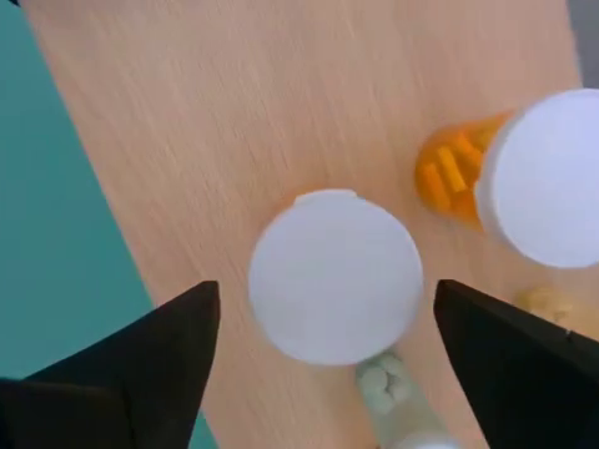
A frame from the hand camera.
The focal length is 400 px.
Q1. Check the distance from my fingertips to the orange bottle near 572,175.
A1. 0.068 m

